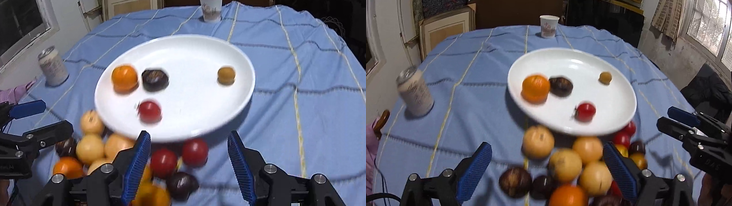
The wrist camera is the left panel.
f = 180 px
Does the width of the dark plum @ (155, 79) exceed 30 millimetres? Answer in JSON.
=> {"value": true}
The drink can @ (53, 65) is how far from the camera in mm? Answer in JSON.
=> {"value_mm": 328}
Looking at this photo, is the dark plum @ (155, 79) or the paper cup @ (211, 6) farther from where the picture was taken? Answer in JSON.
=> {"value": "paper cup"}
closer one? the red fruit @ (149, 111) / the small tan fruit @ (226, 75)
Answer in JSON.
=> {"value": "red fruit"}
Judging from the image, how far is the drink can @ (53, 65) from the red fruit @ (149, 111) in mm? Answer in JSON.
=> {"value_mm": 305}
